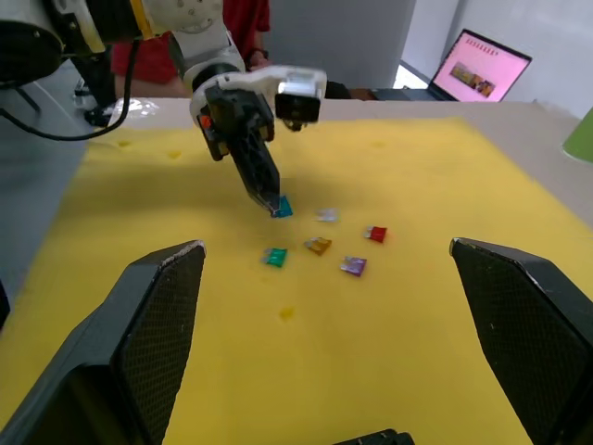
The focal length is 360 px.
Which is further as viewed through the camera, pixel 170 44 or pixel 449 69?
pixel 449 69

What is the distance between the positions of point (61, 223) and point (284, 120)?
211mm

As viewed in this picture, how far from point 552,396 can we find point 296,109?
274 millimetres

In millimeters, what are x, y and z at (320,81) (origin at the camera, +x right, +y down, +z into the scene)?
(20, -118, 310)

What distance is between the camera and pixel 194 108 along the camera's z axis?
1.004ft

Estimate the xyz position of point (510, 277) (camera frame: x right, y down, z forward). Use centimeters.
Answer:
(4.5, 1.2, 7.6)

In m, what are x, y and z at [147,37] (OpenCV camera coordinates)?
(-0.123, -0.150, 0.296)

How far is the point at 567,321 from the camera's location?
0.061m

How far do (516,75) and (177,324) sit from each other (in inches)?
46.27

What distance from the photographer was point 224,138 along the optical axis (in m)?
0.305

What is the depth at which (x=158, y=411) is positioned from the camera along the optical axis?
6.9cm

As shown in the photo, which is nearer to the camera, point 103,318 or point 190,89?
point 103,318

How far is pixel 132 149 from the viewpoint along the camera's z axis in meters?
0.401

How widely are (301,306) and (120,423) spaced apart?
0.204 metres

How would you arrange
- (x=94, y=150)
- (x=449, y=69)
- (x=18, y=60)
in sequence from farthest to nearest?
(x=449, y=69), (x=94, y=150), (x=18, y=60)

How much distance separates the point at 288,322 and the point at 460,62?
1202 millimetres

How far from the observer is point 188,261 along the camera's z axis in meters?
0.090

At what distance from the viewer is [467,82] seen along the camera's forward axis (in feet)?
3.749

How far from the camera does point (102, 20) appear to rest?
0.274m

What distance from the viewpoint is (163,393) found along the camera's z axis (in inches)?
2.79

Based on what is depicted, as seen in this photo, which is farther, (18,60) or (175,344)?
(18,60)

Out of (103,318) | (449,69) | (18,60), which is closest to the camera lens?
(103,318)
